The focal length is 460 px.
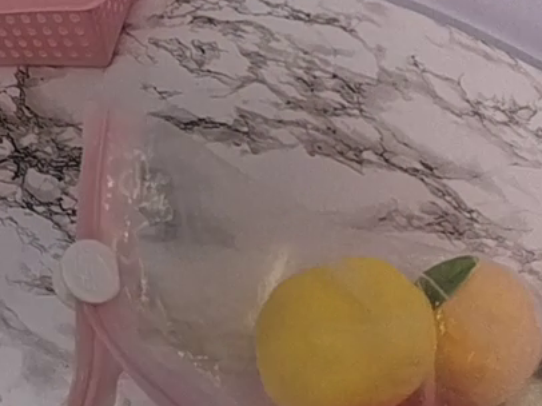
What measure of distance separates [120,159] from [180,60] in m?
0.113

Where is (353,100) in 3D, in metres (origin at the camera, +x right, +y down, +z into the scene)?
(0.074, -0.090, 0.401)

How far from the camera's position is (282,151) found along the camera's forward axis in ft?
1.220

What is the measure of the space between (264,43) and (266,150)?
118 millimetres

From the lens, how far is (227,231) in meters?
0.337

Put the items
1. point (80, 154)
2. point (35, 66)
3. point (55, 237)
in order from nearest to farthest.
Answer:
point (55, 237)
point (80, 154)
point (35, 66)

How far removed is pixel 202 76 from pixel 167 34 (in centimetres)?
6.4

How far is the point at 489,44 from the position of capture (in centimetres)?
46.1

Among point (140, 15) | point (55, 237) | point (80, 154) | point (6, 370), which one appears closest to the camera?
point (6, 370)

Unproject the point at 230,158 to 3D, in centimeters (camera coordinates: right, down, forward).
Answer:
(-3.2, -3.6, 36.4)

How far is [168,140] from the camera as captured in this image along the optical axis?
1.194 ft

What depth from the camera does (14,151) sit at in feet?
1.136

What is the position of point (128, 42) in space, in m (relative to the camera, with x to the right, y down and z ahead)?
(-0.131, -0.154, 0.404)

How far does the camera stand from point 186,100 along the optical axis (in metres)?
0.382

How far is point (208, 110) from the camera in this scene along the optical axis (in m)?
0.381

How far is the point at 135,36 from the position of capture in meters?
0.408

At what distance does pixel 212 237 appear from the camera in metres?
0.334

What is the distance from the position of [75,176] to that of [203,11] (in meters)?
0.211

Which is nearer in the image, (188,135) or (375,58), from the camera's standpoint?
(188,135)

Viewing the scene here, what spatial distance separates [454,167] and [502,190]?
5.2 cm

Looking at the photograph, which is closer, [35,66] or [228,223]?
[228,223]

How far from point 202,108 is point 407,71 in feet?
0.665

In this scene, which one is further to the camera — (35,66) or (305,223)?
(35,66)
